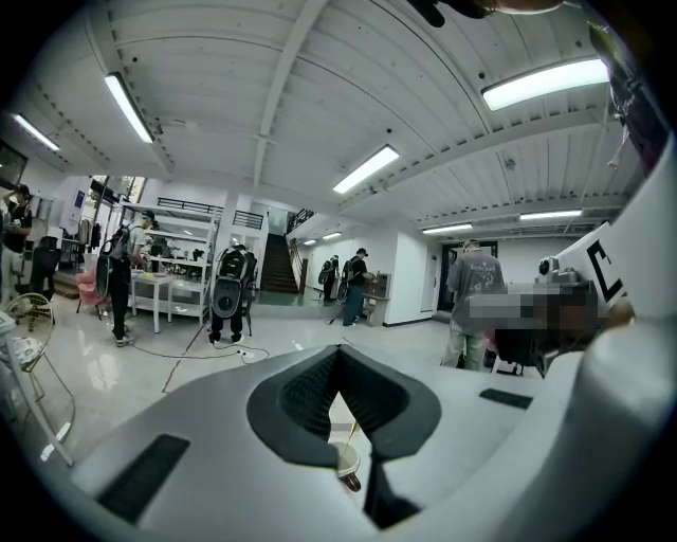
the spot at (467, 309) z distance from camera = 115.8 centimeters.
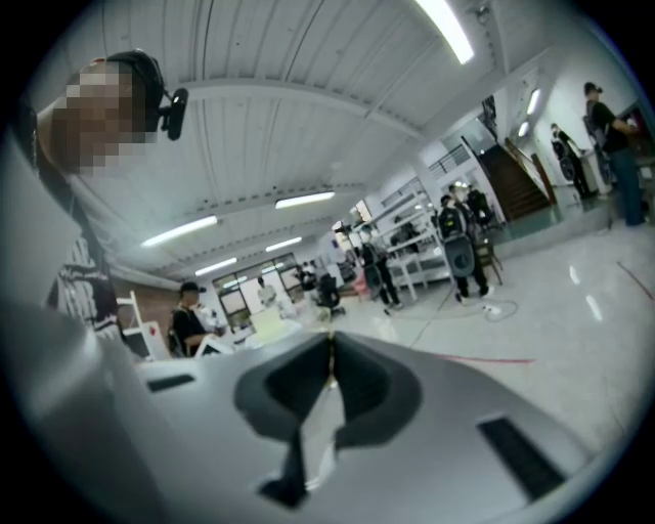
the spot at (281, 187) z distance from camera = 257.1 centimeters.
